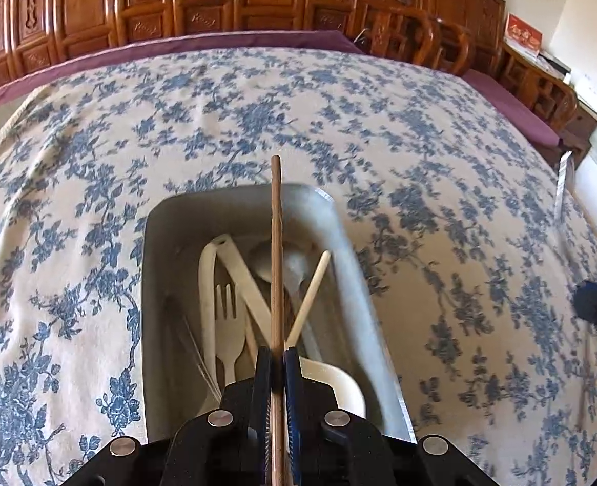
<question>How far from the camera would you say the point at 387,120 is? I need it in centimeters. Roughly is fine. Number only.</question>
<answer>41</answer>
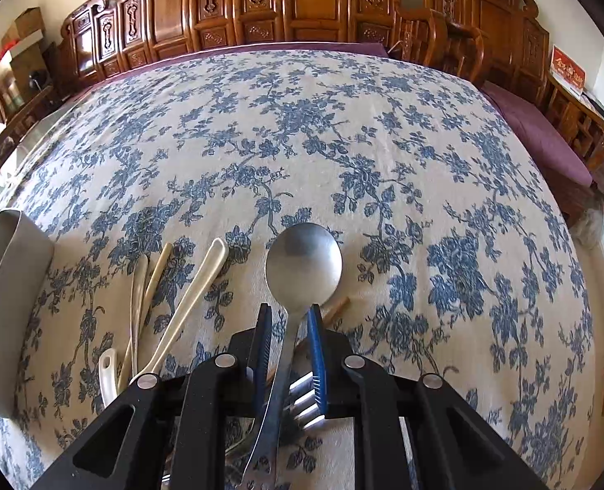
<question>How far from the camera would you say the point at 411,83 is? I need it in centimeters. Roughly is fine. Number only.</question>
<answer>31</answer>
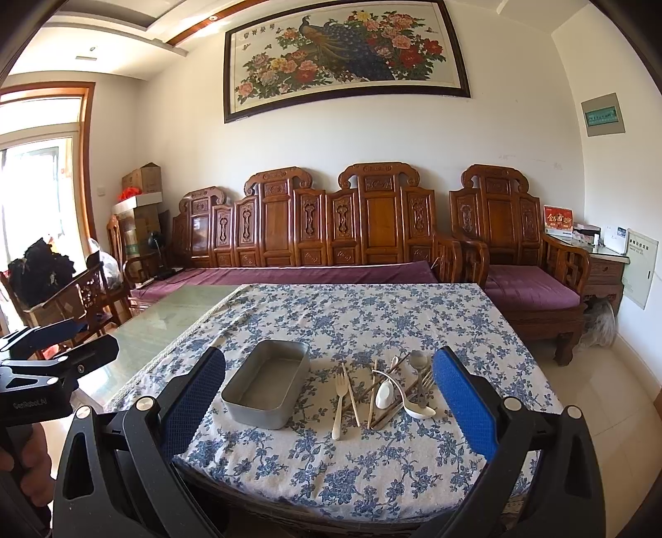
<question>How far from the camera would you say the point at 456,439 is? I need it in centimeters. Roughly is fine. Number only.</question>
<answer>32</answer>
